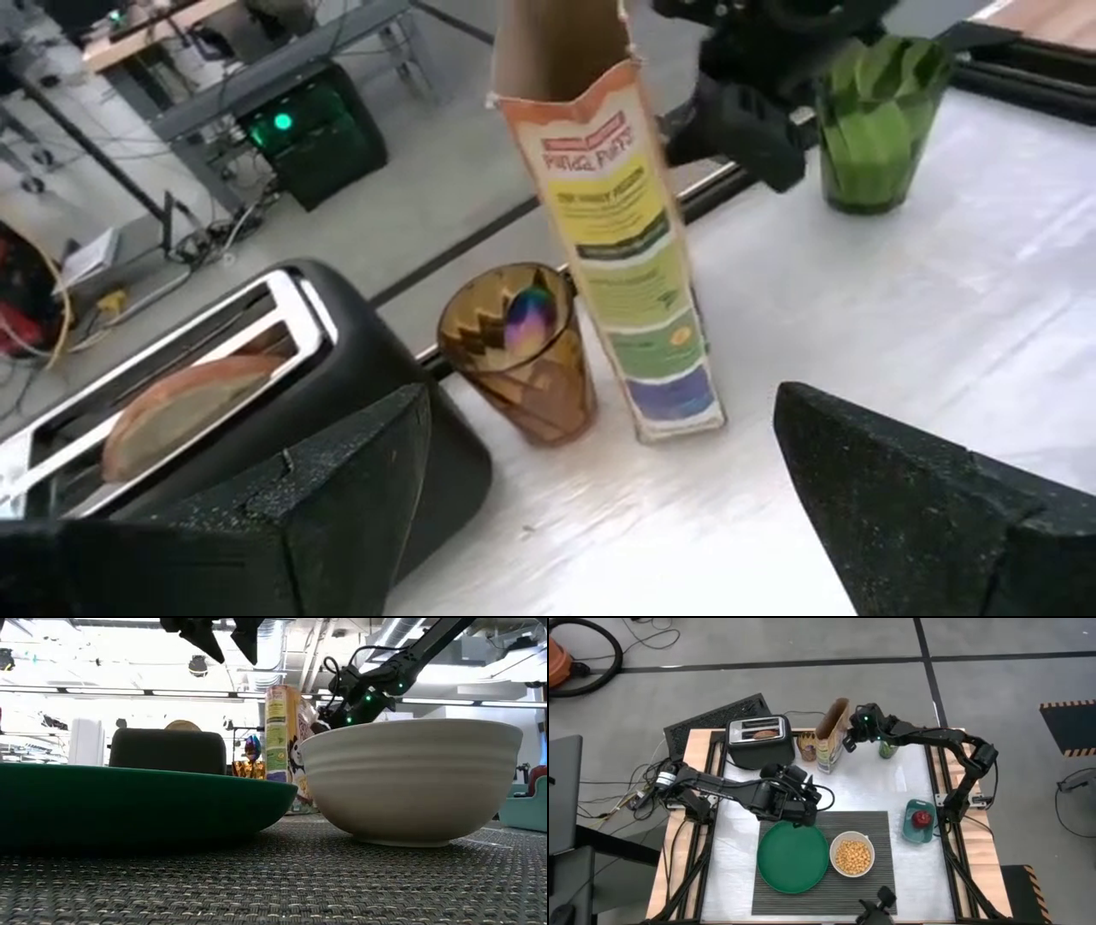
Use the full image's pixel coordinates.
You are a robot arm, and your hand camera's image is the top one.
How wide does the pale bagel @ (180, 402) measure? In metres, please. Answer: Close to 0.028 m.
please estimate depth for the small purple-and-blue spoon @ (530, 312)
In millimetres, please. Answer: Estimated at 339 mm.
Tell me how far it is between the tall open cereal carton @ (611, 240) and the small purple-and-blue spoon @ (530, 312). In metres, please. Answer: I'd say 0.101 m.
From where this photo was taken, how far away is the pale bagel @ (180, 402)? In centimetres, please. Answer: It's about 25.0 cm away.
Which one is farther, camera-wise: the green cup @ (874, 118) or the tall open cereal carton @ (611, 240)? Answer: The green cup is the farther one.
